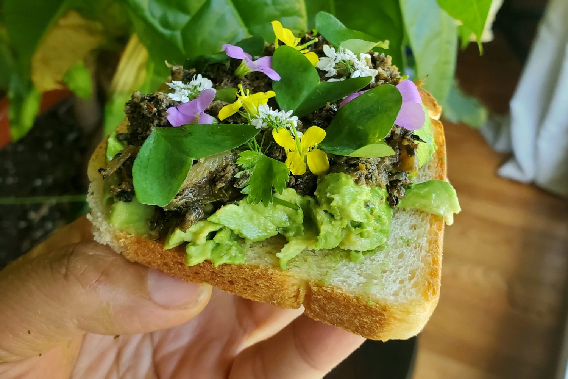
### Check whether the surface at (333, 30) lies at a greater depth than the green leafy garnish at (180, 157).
yes

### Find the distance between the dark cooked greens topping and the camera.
Close to 6.8 inches.

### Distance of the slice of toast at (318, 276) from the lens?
Around 7.2 inches.

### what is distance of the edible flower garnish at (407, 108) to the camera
Depth: 6.9 inches.

